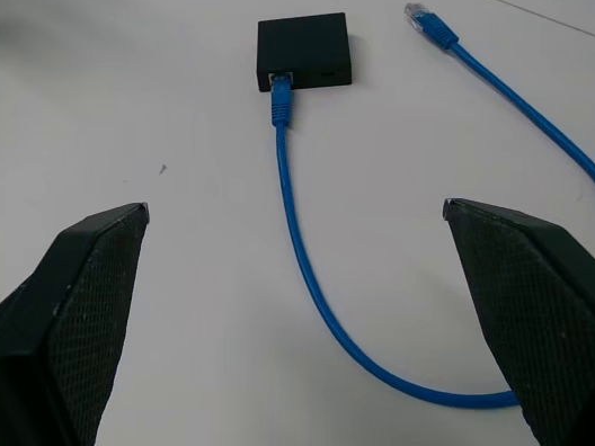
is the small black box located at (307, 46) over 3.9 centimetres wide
yes
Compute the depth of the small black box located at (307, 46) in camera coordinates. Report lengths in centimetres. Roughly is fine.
25 centimetres
